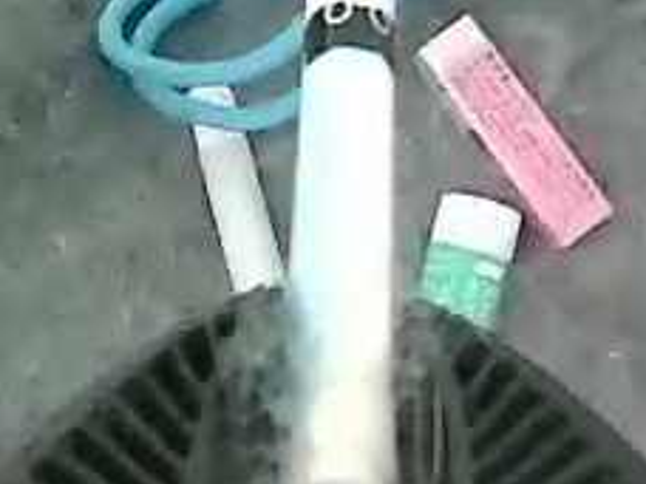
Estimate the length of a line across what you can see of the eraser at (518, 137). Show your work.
True span: about 6.0 cm
Edge pixels: (440, 35), (589, 230)
Apparent span = sqrt((589 - 440)^2 + (230 - 35)^2) = 245 px
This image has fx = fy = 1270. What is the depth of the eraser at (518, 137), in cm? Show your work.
Distance = focal length * true span / apparent span = 1270 * 6.0 / 245 = 31.1 cm
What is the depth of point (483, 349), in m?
0.125
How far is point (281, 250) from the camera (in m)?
0.306
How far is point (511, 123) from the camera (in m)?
0.312
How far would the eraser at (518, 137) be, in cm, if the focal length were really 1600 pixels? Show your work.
Distance = focal length * true span / apparent span = 1600 * 6.0 / 245 = 39.2 cm
